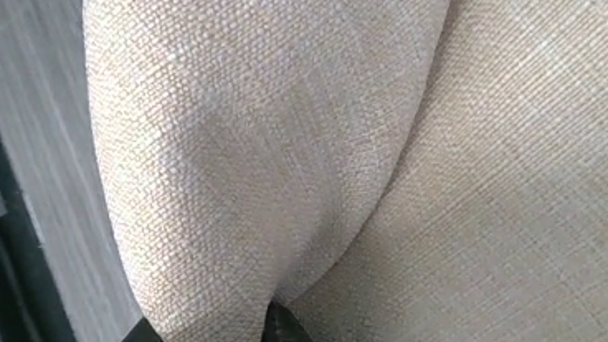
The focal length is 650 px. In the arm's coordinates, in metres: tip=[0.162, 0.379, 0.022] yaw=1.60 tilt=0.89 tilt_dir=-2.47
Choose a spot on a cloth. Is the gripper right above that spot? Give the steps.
Cloth: pixel (430, 98)
Spot straight below the gripper: (248, 313)
Offset right in the picture ~ 0.043 m
Offset up in the picture ~ 0.051 m
Picture right, in the arm's axes = (cos(yaw), sin(yaw)) = (cos(1.60), sin(1.60)) = (-0.029, 1.000)
Picture up, in the arm's axes = (-sin(yaw), cos(yaw)) = (-1.000, -0.029)
Move = offset right * picture right + offset up * picture up = 0.043 * (-0.029, 1.000) + 0.051 * (-1.000, -0.029) = (-0.052, 0.042) m
Goal = tip + move = (0.162, 0.379) + (-0.052, 0.042) = (0.110, 0.421) m
Distance to move = sqrt((-0.052)**2 + 0.042**2) = 0.067 m
Lined up (within 0.02 m)? 0.067 >= 0.02, so no
